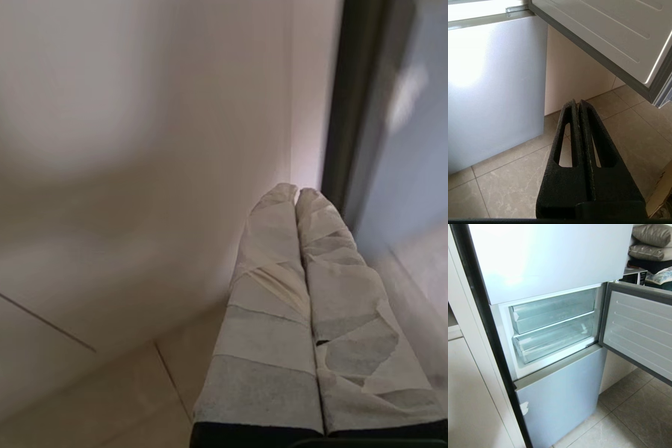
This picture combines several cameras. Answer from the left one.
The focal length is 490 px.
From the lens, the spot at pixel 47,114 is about 0.464 m away.
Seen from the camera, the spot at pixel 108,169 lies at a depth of 0.569 m.
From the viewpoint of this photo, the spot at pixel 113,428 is 1.071 m away.
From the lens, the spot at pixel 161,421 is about 1.072 m away.
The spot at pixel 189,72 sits 0.505 m from the camera.
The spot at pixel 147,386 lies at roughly 1.103 m from the camera.
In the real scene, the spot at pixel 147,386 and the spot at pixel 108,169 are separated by 0.685 m, point to point.
